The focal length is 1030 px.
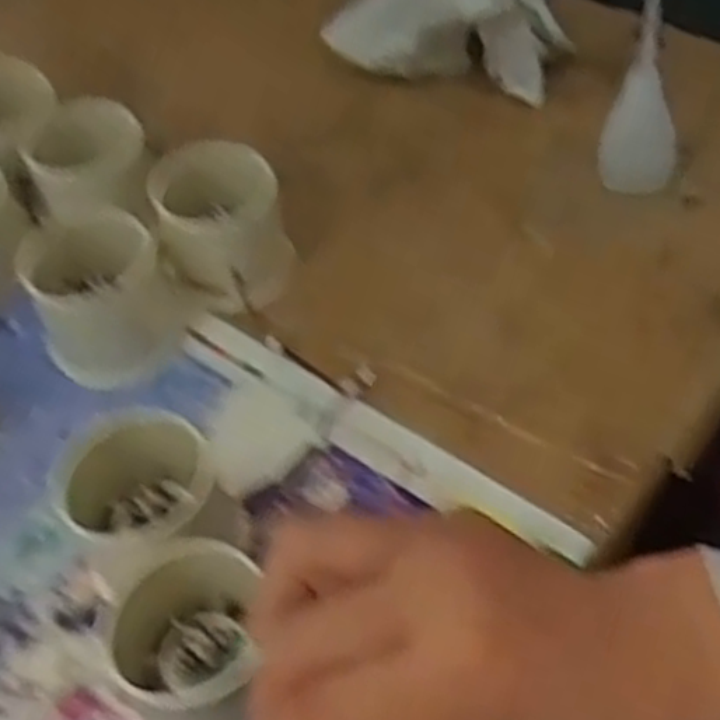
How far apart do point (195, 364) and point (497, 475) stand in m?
0.138

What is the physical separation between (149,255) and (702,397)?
0.237 metres

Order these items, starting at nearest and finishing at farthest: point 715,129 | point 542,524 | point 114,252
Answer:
point 542,524, point 114,252, point 715,129

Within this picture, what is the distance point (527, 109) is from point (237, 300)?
0.189 meters

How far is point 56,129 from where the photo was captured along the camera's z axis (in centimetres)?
48.6

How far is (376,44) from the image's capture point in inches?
20.94

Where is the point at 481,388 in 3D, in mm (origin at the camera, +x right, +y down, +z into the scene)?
(50, 12, 420)

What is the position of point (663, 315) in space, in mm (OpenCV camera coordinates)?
(131, -19, 436)

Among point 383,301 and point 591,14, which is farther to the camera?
point 591,14

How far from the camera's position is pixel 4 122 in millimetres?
486

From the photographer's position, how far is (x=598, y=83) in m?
0.535

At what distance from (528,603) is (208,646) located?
116 mm

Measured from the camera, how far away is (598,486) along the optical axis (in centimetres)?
38.5

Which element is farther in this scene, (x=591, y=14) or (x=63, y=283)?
(x=591, y=14)

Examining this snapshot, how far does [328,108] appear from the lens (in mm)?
544

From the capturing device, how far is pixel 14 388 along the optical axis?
444 mm

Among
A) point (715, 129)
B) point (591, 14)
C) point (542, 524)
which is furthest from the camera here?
point (591, 14)

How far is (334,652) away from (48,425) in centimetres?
21.5

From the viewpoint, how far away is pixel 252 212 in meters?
0.442

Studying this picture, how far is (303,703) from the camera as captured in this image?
0.253 m

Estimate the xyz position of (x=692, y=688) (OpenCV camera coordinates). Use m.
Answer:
(0.088, 0.087, 0.270)

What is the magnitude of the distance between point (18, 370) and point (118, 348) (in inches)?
1.89

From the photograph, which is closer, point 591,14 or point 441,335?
point 441,335
